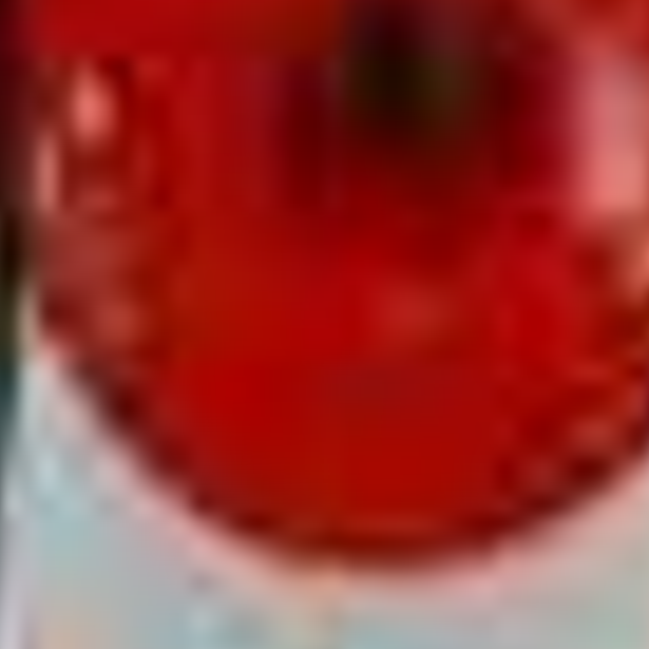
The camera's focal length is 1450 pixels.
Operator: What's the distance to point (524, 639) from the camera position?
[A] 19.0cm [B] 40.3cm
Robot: B
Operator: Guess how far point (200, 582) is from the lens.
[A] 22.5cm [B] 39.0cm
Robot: B
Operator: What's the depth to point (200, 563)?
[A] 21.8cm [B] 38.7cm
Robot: B
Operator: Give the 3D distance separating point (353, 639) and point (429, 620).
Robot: 2.2cm
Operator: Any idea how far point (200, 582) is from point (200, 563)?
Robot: 0.6cm
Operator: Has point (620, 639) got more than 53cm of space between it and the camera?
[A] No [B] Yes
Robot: A
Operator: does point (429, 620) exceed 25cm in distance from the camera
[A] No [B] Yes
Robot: B
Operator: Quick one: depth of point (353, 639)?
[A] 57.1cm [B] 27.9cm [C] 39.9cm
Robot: C
